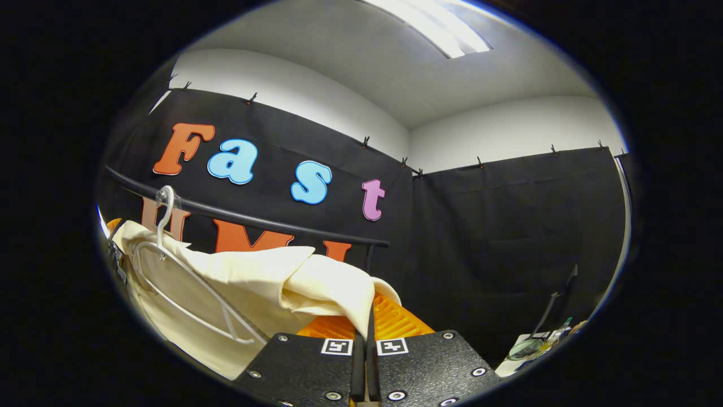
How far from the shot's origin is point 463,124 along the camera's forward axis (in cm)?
162.4

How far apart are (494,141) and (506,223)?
996 mm

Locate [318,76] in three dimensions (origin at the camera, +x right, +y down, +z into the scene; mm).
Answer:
(-519, -1735, 1516)

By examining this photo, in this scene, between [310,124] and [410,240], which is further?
[410,240]

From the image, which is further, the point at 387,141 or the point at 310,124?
the point at 387,141

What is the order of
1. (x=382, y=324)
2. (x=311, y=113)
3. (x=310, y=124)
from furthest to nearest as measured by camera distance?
(x=311, y=113) → (x=310, y=124) → (x=382, y=324)

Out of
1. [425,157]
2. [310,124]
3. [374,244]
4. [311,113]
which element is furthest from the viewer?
[425,157]

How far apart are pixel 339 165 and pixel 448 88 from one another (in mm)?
1699

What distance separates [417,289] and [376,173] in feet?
3.13

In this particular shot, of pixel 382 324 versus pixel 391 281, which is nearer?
pixel 382 324

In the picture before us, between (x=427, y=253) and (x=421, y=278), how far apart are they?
21.0 cm

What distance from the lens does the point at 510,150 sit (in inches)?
43.90

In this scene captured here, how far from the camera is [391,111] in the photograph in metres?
2.08

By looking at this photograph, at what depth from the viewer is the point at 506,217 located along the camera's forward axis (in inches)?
33.43

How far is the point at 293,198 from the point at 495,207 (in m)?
1.19

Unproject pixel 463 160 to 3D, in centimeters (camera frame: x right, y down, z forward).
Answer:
(97.7, -51.8, 151.0)

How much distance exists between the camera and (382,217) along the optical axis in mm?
1168

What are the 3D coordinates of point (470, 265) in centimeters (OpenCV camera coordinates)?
(66.8, 40.9, 92.4)

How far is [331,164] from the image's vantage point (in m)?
0.98

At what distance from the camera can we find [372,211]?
1.12 meters

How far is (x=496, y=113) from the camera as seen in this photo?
1285 mm

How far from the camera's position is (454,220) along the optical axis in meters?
1.12

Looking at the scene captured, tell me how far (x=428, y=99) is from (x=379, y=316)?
2360 millimetres
